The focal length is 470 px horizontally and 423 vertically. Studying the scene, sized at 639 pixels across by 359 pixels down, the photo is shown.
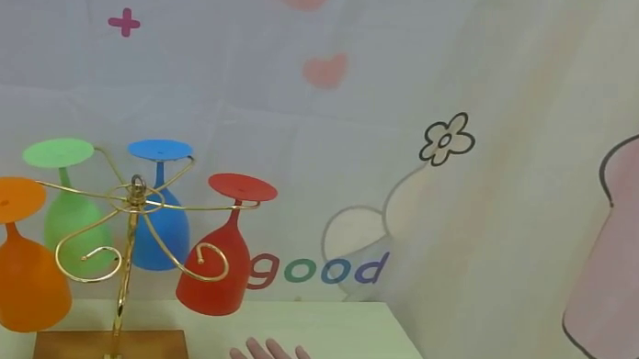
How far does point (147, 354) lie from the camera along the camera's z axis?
23.72 inches

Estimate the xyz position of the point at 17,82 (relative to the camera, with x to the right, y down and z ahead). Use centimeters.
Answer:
(-36.2, -13.5, 52.8)

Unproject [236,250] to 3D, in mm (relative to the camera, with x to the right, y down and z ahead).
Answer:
(-94, 89, 531)

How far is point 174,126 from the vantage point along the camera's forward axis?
61.2 centimetres

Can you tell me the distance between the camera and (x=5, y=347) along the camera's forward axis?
54.1 cm

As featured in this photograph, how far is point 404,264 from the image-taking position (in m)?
0.87

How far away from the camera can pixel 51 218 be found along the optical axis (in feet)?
1.63

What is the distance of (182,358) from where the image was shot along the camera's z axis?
0.62 meters

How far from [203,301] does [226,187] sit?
16.1 cm

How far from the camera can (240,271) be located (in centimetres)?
53.9

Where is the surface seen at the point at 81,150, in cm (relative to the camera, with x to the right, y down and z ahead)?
(-25.5, -3.9, 47.8)

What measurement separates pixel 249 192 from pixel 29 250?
0.772ft

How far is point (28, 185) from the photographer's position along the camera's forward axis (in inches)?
15.15

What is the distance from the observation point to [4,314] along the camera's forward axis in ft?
1.38
